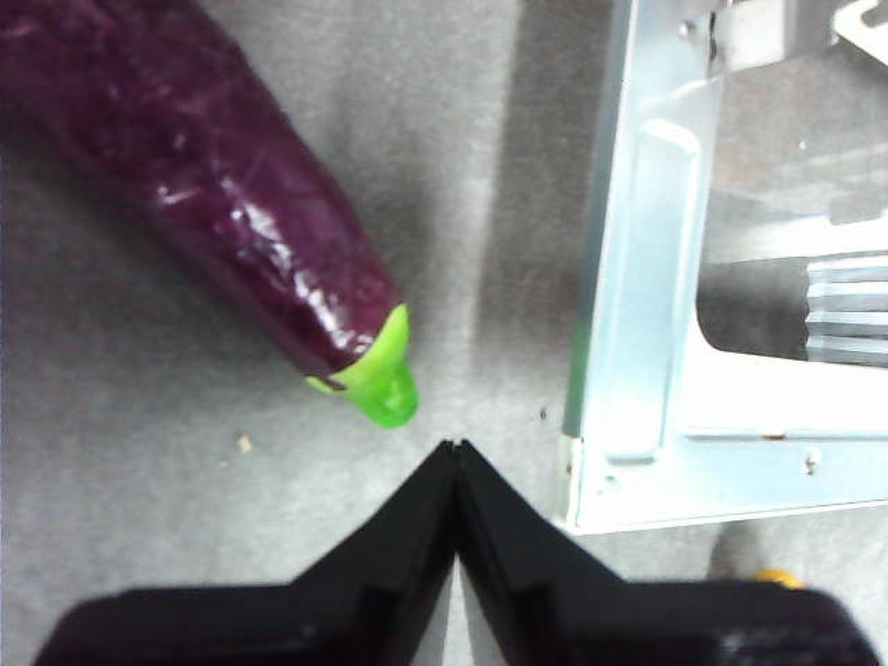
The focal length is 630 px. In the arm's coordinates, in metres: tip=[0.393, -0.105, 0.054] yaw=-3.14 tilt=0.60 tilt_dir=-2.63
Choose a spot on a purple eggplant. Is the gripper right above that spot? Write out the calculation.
Purple eggplant: at (140, 90)
Where the gripper would land: (372, 440)
Error right in the picture: about -0.053 m
Error up in the picture: about 0.069 m
Picture right, in the arm's axes = (cos(yaw), sin(yaw)) = (cos(-3.14), sin(-3.14)) = (-1.000, -0.002)
Picture up, in the arm's axes = (-sin(yaw), cos(yaw)) = (0.002, -1.000)
Move = error right * picture right + error up * picture up = -0.053 * (-1.000, -0.002) + 0.069 * (0.002, -1.000) = (0.053, -0.069) m
New position = tip + move = (0.393, -0.105) + (0.053, -0.069) = (0.446, -0.174) m
Length of the move = sqrt(0.053^2 + (-0.069)^2) = 0.087 m
Lined up (within 0.02 m)? 0.087 >= 0.02, so no
